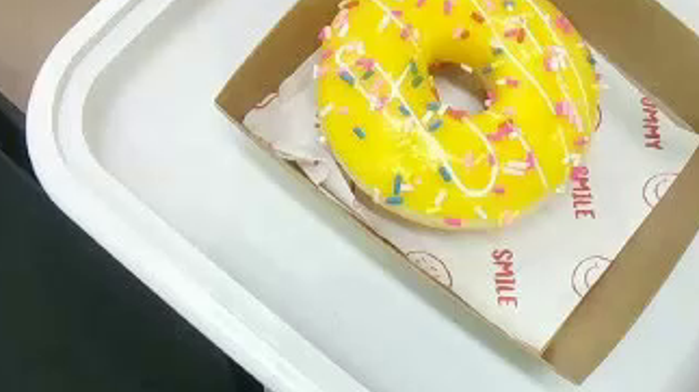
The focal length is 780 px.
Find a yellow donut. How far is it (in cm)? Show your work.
Location: (444, 167)
Edges: (336, 15), (568, 175)
Size in pixels = sqrt((568 - 336)**2 + (175 - 15)**2) = 282 px
True size ~ 9.0 cm
Distance from the camera = focal length * true size / size in pixels = 780 * 9.0 / 282 = 24.9 cm
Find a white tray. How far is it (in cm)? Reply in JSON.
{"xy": [397, 377], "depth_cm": 25.4}
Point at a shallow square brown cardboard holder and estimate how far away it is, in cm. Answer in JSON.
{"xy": [617, 16], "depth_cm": 27.0}
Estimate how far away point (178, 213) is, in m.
0.25
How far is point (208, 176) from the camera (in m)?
0.26
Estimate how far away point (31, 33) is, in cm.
26.1
